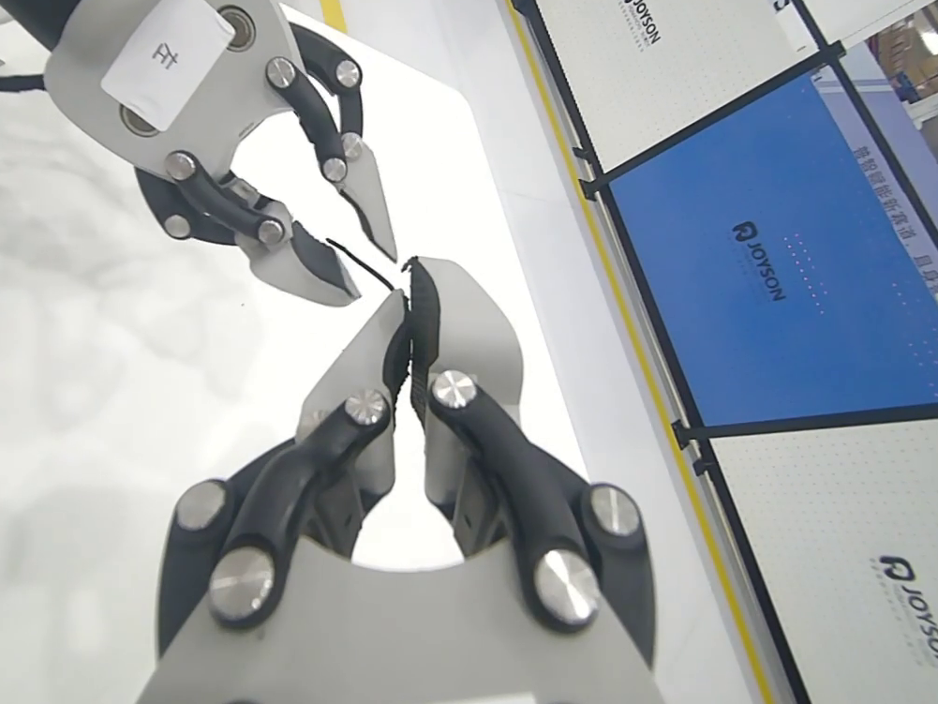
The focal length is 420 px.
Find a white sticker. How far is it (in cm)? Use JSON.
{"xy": [180, 40], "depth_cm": 12.3}
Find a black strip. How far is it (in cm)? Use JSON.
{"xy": [809, 65], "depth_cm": 176.8}
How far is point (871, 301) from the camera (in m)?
1.633
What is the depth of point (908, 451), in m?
1.529
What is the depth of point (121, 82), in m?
0.122
